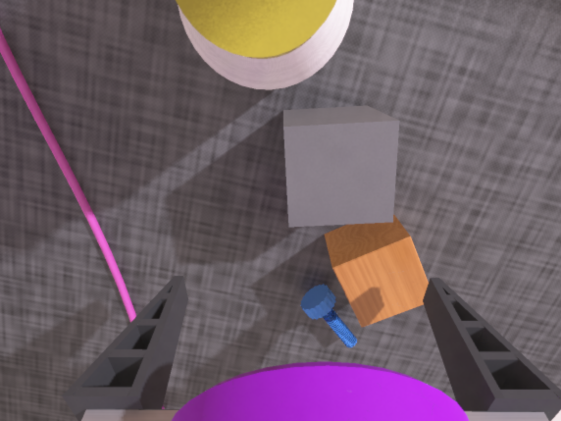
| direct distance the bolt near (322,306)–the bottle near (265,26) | 16.2 cm |
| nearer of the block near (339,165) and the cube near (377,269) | the block |
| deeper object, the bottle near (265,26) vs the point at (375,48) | the point at (375,48) |
